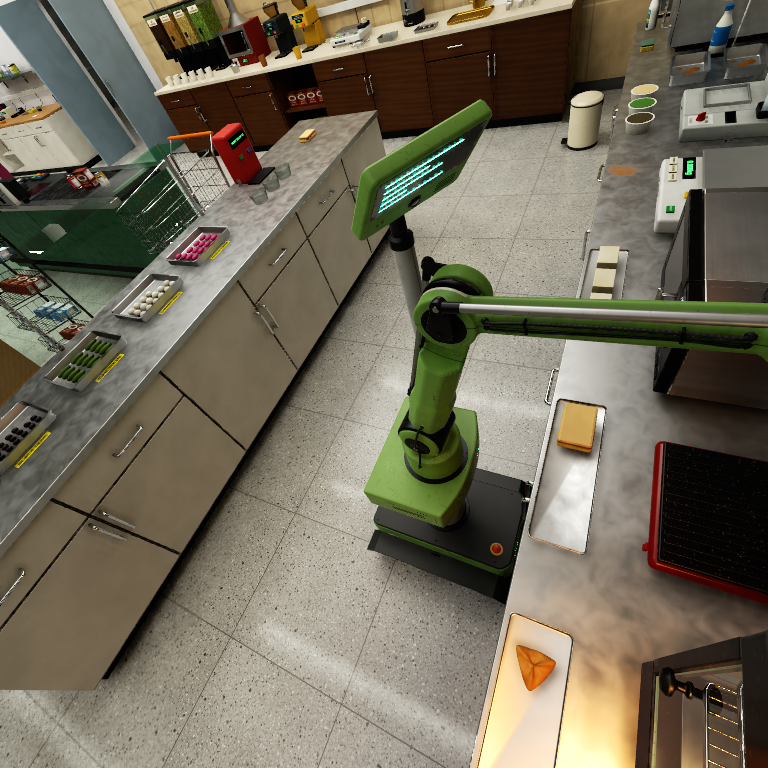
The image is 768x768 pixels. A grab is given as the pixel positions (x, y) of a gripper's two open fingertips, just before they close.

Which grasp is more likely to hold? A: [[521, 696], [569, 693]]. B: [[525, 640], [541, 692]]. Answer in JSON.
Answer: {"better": "B", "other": "slips"}

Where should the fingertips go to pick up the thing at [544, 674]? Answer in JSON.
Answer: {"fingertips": [[514, 640], [551, 682]]}

